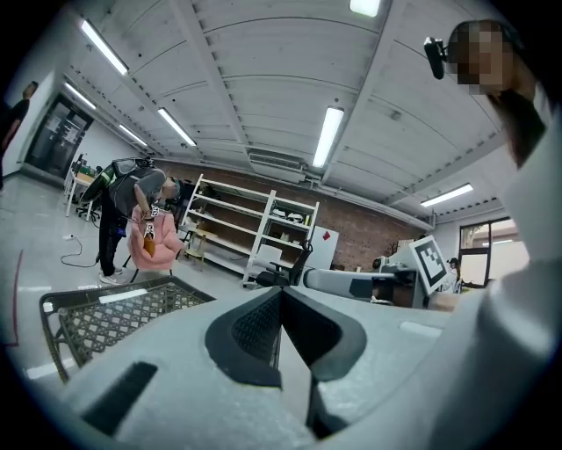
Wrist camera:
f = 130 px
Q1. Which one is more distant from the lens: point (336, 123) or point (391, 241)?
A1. point (391, 241)

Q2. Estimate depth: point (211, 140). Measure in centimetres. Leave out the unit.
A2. 300

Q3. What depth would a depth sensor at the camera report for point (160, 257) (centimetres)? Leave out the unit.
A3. 122

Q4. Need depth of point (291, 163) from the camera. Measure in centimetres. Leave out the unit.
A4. 289

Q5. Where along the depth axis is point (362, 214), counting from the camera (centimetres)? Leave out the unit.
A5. 343

